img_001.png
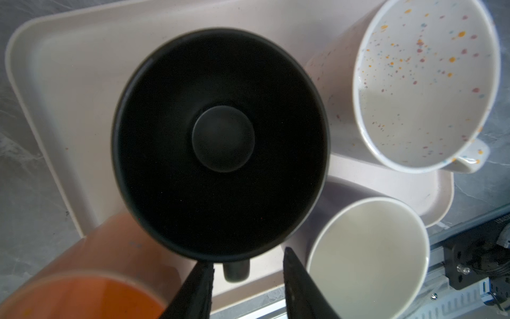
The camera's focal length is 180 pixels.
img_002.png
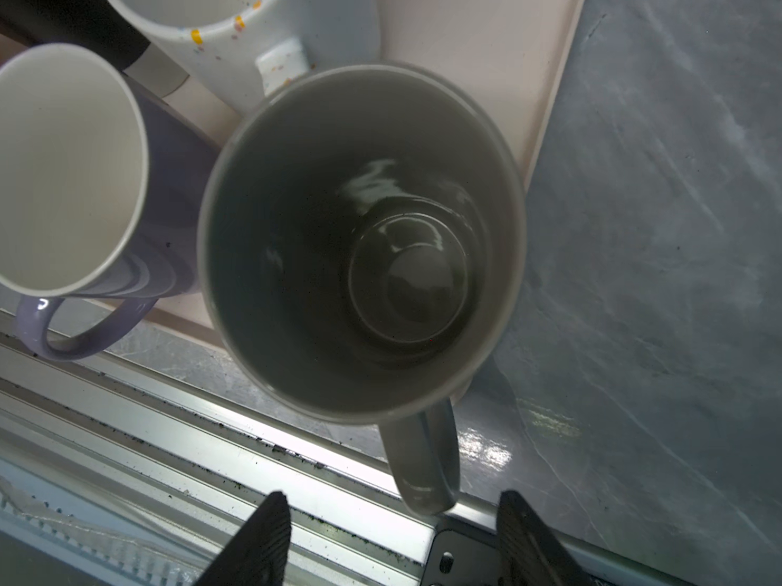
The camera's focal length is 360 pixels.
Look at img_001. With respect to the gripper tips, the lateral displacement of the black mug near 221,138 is 23 millimetres left.
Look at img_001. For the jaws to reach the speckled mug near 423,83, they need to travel 126 millimetres right, 74 millimetres up and 72 millimetres forward.
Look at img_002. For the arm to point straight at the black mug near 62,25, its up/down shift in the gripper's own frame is 121 millimetres up.
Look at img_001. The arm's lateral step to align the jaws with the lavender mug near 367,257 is 102 millimetres right.
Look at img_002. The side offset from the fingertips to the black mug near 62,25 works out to 145 millimetres left.
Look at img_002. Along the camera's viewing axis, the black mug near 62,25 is 159 millimetres out.
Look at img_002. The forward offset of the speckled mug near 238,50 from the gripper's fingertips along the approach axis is 77 millimetres.
